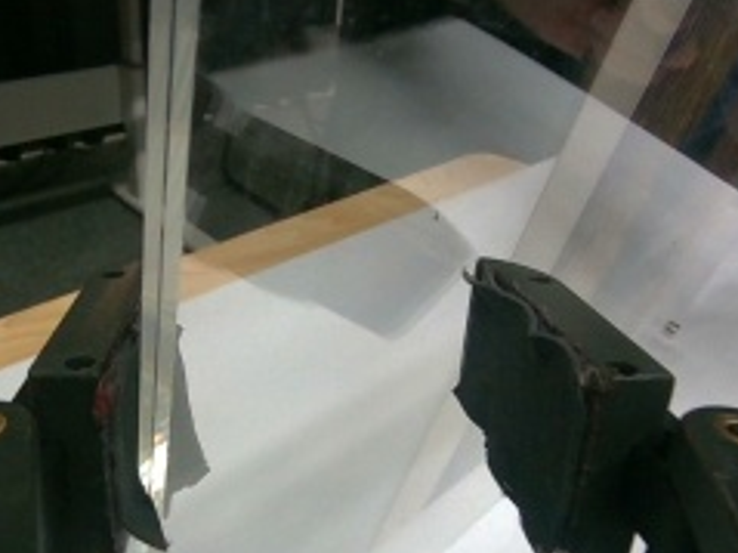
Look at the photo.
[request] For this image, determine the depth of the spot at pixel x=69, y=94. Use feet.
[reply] About 5 feet
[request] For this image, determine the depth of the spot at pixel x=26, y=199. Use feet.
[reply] About 6 feet
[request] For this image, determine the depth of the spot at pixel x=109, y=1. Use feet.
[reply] About 6 feet
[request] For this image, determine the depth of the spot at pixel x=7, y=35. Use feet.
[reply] About 5 feet
